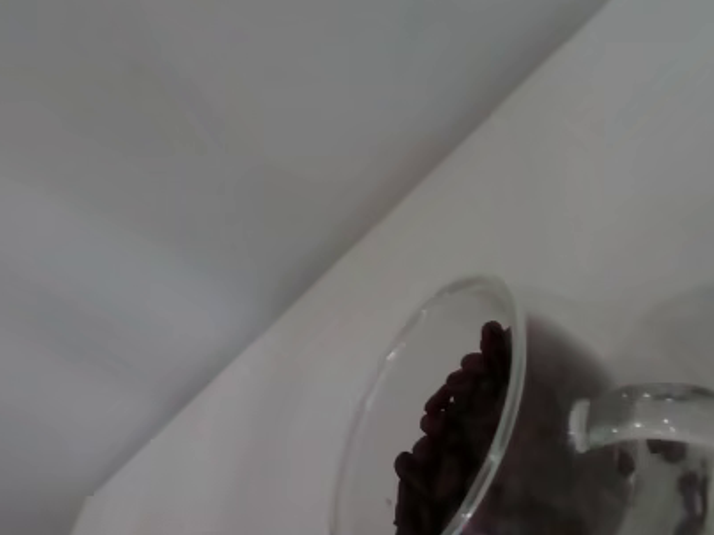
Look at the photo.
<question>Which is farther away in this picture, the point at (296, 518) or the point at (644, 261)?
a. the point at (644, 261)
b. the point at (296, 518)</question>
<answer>b. the point at (296, 518)</answer>
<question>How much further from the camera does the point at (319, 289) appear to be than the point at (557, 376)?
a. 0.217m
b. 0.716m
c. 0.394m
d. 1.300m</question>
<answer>c. 0.394m</answer>
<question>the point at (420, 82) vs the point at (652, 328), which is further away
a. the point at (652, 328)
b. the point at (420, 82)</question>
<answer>b. the point at (420, 82)</answer>
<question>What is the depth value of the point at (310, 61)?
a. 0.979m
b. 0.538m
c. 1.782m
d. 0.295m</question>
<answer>b. 0.538m</answer>
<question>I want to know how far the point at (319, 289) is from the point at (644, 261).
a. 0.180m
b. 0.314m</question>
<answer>b. 0.314m</answer>
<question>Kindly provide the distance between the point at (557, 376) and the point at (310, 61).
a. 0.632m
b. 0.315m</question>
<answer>b. 0.315m</answer>
